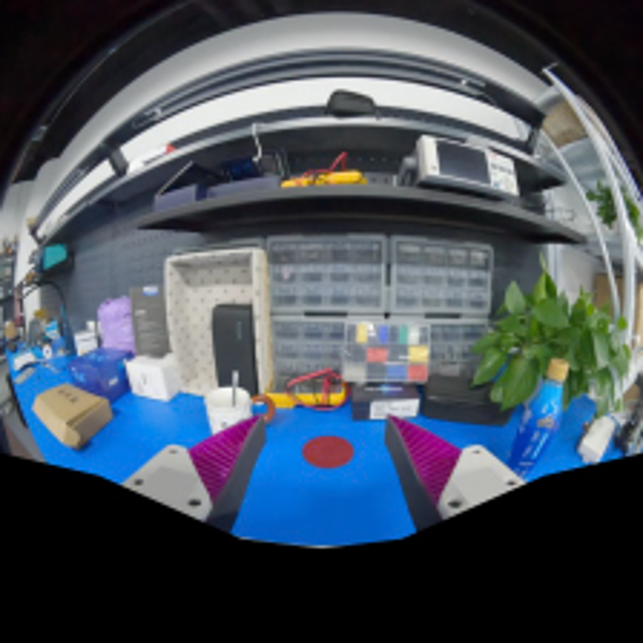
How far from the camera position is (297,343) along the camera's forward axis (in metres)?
0.615

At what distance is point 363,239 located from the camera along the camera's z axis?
540 mm

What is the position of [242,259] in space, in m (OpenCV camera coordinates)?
(-0.183, -0.137, 0.540)

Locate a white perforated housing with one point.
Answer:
(199, 317)

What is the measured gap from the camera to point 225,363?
1.767 ft

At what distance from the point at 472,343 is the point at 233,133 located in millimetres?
815

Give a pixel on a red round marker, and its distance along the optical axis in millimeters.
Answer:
[328, 449], 400 millimeters

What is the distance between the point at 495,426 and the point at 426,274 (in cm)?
38.3

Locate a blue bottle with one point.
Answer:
(538,426)

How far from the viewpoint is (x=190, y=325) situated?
24.19 inches

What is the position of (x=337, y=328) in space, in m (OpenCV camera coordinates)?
(0.034, 0.021, 0.602)

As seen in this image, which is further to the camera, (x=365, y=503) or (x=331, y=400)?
(x=331, y=400)

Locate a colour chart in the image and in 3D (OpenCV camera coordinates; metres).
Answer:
(383, 357), at (0.132, 0.082, 0.537)

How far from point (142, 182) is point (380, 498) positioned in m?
1.065

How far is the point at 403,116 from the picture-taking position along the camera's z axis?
533mm

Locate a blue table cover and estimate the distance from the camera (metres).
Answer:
(322, 495), 0.299 metres

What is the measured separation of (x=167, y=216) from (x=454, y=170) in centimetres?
57.8

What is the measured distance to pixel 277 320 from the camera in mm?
601

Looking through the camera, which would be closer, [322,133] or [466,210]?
[466,210]

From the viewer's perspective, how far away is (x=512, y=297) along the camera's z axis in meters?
0.400

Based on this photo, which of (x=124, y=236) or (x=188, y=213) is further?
(x=124, y=236)

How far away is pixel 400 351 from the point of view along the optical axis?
0.533 m

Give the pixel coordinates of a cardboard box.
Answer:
(70, 414)
